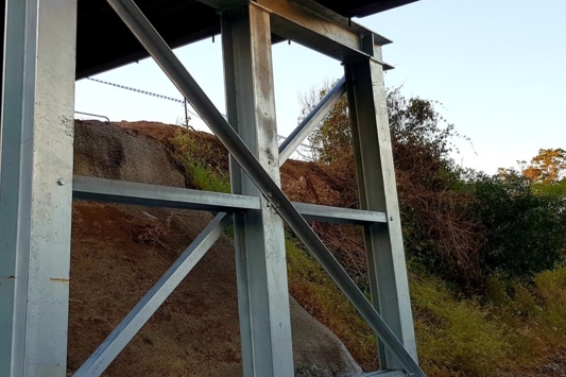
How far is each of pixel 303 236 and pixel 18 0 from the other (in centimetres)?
260

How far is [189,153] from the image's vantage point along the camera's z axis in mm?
11458

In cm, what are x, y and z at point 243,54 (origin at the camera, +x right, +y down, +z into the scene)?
(-30, -101, 580)

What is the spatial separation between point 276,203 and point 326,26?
2.13 metres

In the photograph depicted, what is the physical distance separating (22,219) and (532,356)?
35.5ft

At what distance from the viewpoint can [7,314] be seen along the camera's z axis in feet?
11.8

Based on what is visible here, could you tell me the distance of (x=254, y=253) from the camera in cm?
540

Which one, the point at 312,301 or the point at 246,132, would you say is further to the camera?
the point at 312,301

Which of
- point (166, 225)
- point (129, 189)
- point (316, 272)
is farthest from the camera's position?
point (316, 272)

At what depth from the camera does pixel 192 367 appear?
20.7ft

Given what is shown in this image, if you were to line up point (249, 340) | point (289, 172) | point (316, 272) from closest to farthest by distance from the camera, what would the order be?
point (249, 340) → point (316, 272) → point (289, 172)

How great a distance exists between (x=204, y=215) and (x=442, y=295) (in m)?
5.28

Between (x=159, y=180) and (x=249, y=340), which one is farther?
(x=159, y=180)

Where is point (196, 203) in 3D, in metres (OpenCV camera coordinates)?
(-0.55, 0.09, 4.77)

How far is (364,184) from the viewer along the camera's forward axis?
7.36 m

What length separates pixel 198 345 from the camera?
6710 millimetres

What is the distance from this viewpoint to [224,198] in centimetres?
508

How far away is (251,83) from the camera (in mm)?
5710

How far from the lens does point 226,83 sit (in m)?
5.84

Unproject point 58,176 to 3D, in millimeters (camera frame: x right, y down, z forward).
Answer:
(-1150, -60, 3835)

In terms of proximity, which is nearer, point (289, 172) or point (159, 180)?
point (159, 180)

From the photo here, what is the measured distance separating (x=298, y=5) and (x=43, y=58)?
3.16 meters

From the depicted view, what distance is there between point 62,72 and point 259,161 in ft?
6.23
